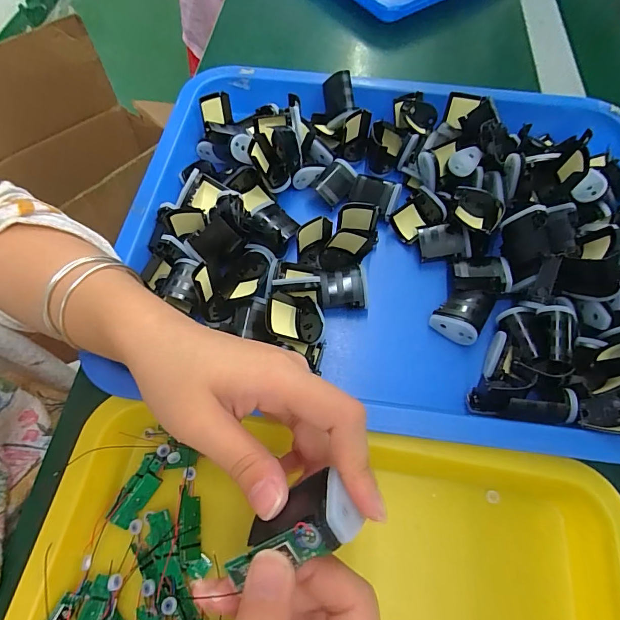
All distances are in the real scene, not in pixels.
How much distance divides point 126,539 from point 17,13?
88.31 inches

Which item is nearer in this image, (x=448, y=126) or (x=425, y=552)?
(x=425, y=552)

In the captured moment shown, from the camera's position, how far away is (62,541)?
0.219 m

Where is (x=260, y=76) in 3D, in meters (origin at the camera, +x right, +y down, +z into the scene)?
(-0.050, -0.234, 0.393)

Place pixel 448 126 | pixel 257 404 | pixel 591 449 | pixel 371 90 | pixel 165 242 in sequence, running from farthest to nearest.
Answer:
pixel 371 90
pixel 448 126
pixel 165 242
pixel 591 449
pixel 257 404

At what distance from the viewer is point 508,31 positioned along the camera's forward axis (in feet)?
1.665

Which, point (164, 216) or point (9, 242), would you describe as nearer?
point (9, 242)

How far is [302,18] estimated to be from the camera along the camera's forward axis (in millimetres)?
534

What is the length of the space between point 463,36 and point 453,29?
0.016m

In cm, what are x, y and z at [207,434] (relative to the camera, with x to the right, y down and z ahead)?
(-4.2, 5.1, 16.1)

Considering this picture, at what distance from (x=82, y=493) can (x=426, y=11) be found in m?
0.651

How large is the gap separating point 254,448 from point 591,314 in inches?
10.83

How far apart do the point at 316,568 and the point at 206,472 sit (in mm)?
134

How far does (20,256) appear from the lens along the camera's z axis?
0.247 m

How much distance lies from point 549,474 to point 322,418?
6.91 inches

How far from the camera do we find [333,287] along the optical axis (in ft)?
1.057

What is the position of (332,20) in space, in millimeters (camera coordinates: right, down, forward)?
(30, -382, 519)

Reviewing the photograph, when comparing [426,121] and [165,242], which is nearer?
[165,242]

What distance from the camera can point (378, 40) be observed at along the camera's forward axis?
500 mm

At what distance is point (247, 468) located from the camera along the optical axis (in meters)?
0.158

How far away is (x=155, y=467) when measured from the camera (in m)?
0.251

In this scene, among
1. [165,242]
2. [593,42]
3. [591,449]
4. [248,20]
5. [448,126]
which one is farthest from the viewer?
[593,42]

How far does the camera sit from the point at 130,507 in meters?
0.243
